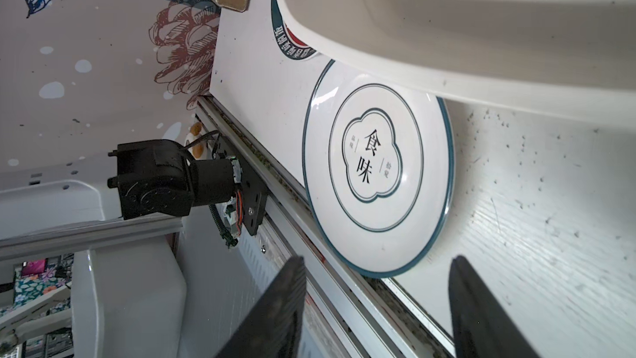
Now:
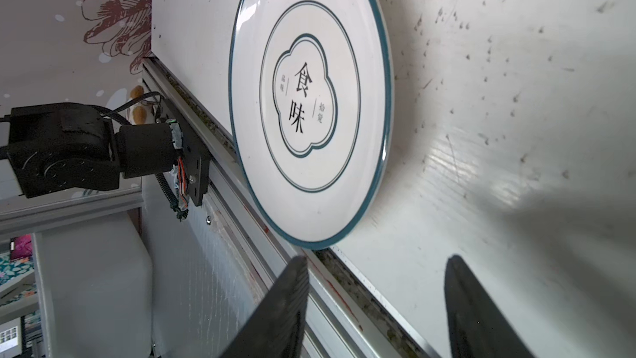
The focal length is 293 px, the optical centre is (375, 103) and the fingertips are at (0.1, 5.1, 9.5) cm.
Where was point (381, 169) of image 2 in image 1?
[444, 220]
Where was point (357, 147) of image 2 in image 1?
[419, 199]
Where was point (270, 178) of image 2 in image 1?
[336, 217]
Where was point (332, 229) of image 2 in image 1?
[396, 264]
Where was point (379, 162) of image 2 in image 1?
[442, 214]
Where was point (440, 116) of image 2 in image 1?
[486, 184]
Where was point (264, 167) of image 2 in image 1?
[331, 208]
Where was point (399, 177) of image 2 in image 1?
[452, 225]
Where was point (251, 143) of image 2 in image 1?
[320, 187]
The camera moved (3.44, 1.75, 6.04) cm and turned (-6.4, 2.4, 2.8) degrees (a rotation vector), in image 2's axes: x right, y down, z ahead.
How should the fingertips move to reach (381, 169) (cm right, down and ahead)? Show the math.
In image 1: (444, 220)
Lens distortion: small
Without the rotation = (444, 220) rotated by (6.4, -2.4, -2.8) degrees = (433, 180)
Disparity in x = 433 − 381 = 52 px
Pixels from centre = 433 − 375 = 58 px
Depth = (focal length × move right − pixels from centre × move ahead) ÷ disparity = (293 × 3.44 − 58 × 6.04) ÷ 52 = (1007.92 − 350.32) ÷ 52 = 657.6 ÷ 52 = 12.6 cm
Right of the camera ≈ 0.3 cm
Down from the camera ≈ 2.7 cm
Offset = (right, down, depth) − fingertips = (0.3, 2.7, 12.6) − (0.1, 5.1, 9.5) = (0.2, -2.4, 3.1) cm
Between the fingers? no
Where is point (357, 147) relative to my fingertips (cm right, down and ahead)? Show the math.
In image 1: (419, 199)
Lens distortion: small
Without the rotation = (419, 199) rotated by (6.4, -2.4, -2.8) degrees = (409, 162)
Disparity in x = 409 − 357 = 52 px
Pixels from centre = 409 − 375 = 34 px
Depth = (focal length × move right − pixels from centre × move ahead) ÷ disparity = (293 × 3.44 − 34 × 6.04) ÷ 52 = (1007.92 − 205.36) ÷ 52 = 802.56 ÷ 52 = 15.4 cm
Right of the camera ≈ -1.0 cm
Down from the camera ≈ 2.1 cm
Offset = (right, down, depth) − fingertips = (-1.0, 2.1, 15.4) − (0.1, 5.1, 9.5) = (-1.1, -3.0, 5.9) cm
Between the fingers? no
